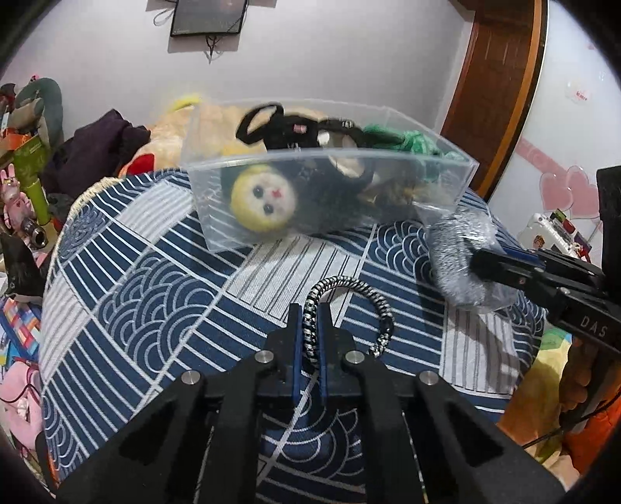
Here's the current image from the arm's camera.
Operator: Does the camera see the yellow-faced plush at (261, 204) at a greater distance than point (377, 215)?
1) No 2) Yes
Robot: 1
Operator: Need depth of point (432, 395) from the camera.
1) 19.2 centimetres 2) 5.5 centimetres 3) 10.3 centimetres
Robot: 2
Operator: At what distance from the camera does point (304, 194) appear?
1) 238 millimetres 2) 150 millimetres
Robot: 2
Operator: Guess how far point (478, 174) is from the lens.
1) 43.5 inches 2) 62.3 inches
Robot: 2
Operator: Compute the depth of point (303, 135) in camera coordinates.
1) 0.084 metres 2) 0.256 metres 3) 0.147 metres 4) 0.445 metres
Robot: 3
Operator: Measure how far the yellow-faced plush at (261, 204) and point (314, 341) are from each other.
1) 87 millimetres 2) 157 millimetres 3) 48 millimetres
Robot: 1
